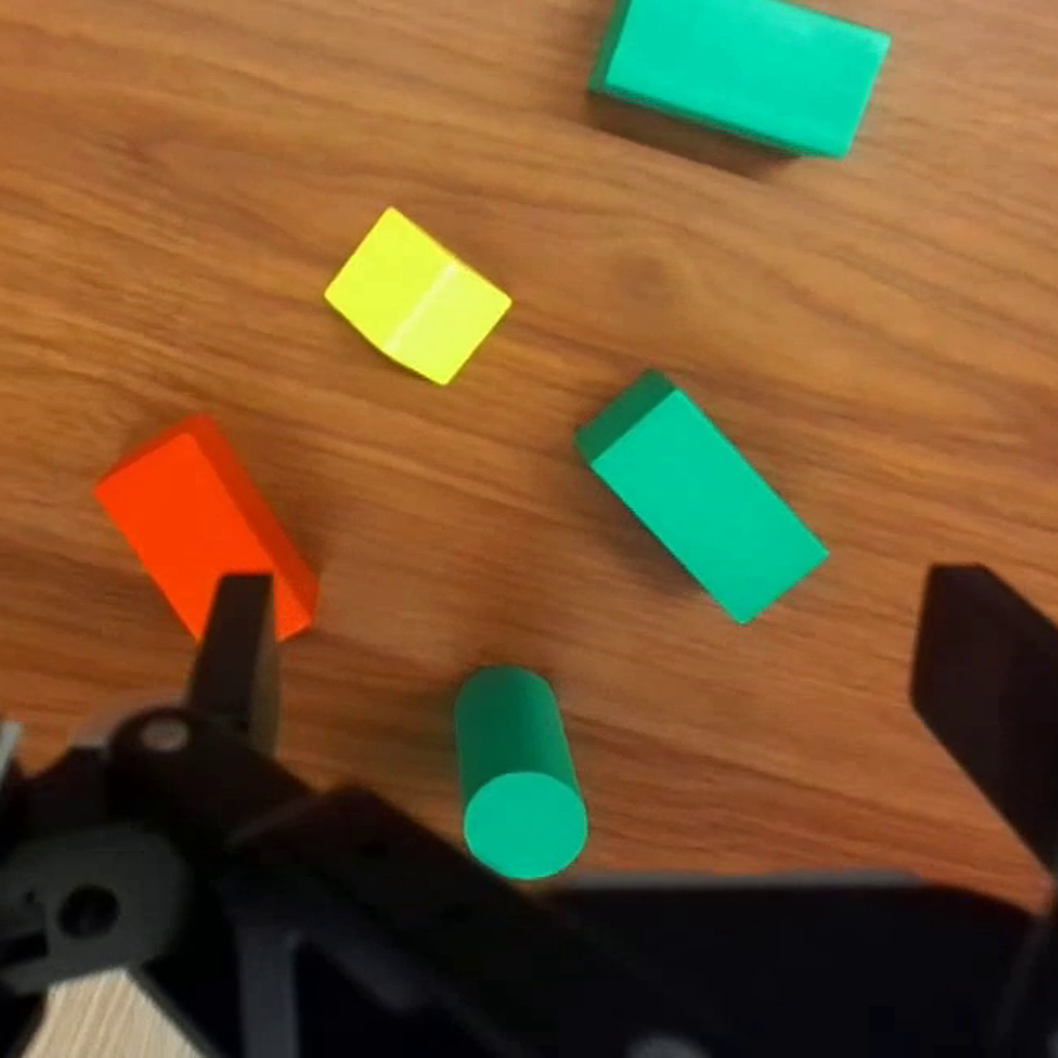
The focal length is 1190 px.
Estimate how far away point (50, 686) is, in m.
0.36
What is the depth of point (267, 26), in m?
0.31
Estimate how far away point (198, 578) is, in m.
0.32
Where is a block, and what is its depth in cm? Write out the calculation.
Pixel: (722, 57)
Edges: (611, 20), (866, 103)
Apparent size = √((866 - 611)² + (103 - 20)²) = 268 px
Actual size ≈ 6.4 cm
Depth = focal length · actual size / apparent size = 1190 · 6.4 / 268 = 28.4 cm
